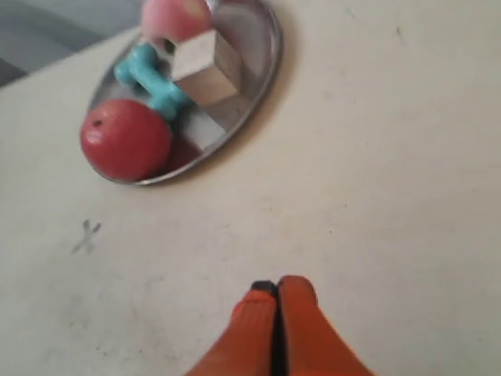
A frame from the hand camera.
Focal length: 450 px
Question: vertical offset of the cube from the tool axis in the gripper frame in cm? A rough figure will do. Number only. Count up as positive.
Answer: 4

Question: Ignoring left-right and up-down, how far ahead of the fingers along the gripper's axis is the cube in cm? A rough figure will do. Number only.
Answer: 35

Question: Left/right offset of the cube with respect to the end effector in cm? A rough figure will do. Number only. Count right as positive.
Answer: -7

